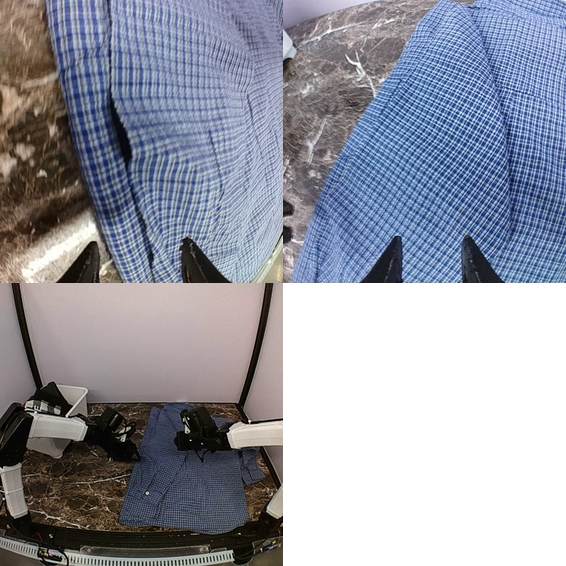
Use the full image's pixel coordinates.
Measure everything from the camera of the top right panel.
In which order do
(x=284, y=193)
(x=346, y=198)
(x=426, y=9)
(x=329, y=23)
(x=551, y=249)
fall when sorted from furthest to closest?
1. (x=329, y=23)
2. (x=426, y=9)
3. (x=284, y=193)
4. (x=346, y=198)
5. (x=551, y=249)

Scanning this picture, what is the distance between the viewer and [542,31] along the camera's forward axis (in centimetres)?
21.2

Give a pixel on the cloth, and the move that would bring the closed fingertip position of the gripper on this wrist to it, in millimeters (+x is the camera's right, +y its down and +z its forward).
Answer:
[484, 146], offset (51, -47, 86)

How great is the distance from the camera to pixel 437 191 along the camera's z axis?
18.1 centimetres

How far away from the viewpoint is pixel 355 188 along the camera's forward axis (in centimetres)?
20.7

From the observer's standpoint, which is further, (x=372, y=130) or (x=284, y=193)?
(x=284, y=193)

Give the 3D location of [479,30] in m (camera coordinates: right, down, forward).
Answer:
(0.075, -0.152, 0.242)

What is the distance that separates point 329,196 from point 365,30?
289 mm

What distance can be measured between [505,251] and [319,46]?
1.537ft

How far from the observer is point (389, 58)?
0.278 m

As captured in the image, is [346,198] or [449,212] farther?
[346,198]

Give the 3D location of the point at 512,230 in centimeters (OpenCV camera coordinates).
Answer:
(8.1, 8.3, 16.3)

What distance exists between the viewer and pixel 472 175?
176 millimetres

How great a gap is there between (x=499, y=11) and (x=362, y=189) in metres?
0.311

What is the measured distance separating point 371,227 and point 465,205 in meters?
0.098

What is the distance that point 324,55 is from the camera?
33.4 centimetres

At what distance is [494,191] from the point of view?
0.548 ft

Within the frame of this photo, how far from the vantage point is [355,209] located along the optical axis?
0.200 meters
